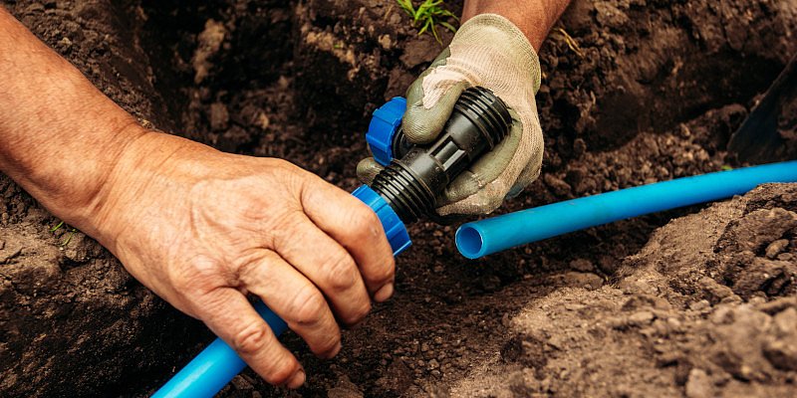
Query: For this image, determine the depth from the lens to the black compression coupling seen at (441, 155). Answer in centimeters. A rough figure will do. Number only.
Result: 37
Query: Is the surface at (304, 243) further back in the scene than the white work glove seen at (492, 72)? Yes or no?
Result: no
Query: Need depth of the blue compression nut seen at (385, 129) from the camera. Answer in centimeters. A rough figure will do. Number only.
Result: 40
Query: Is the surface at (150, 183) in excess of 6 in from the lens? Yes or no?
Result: yes
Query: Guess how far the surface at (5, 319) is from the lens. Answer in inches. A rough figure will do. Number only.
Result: 14
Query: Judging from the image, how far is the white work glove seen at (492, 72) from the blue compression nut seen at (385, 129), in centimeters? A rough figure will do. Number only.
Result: 7
